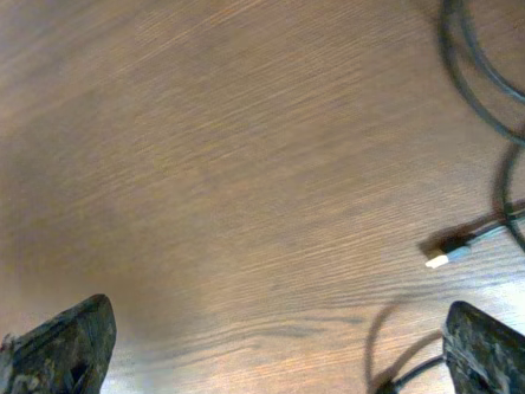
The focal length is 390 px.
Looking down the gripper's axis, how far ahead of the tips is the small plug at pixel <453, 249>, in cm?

17.4 cm

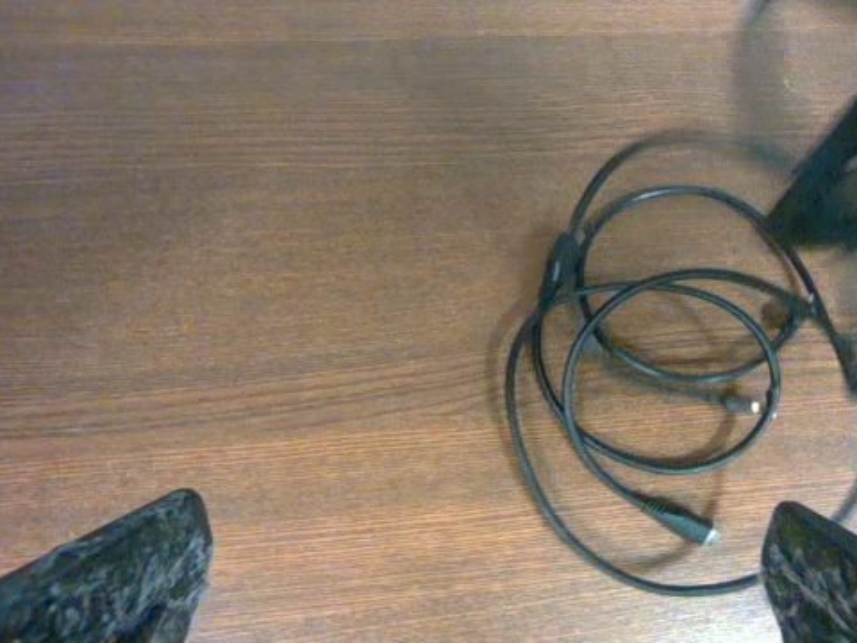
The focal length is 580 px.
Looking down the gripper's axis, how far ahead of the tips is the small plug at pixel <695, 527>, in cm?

18.0 cm

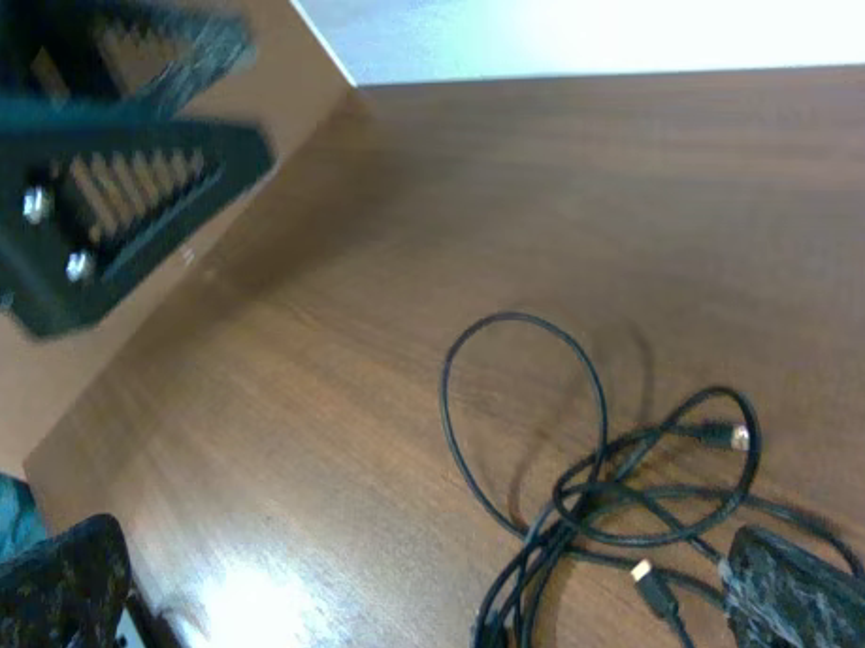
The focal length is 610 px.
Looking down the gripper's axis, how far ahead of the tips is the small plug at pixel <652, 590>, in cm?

19.5 cm

